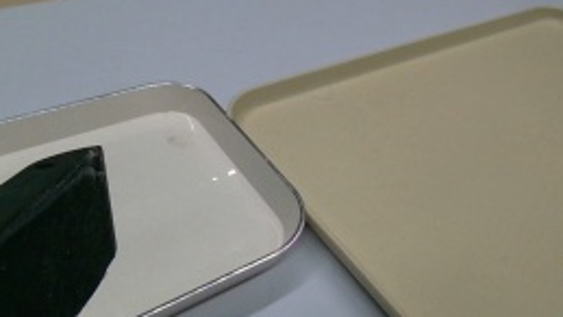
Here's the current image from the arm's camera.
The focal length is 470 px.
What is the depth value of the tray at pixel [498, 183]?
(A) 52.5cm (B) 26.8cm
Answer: (B) 26.8cm
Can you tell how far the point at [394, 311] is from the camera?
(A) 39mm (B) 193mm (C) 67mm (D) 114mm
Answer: (B) 193mm
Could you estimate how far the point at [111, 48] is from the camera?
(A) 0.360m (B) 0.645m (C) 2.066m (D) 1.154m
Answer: (A) 0.360m
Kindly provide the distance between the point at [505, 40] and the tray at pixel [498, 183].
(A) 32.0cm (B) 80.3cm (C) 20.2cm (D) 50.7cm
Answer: (C) 20.2cm
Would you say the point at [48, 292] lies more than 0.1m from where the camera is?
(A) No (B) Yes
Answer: (A) No
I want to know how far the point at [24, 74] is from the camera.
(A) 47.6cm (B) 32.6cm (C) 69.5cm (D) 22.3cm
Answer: (B) 32.6cm
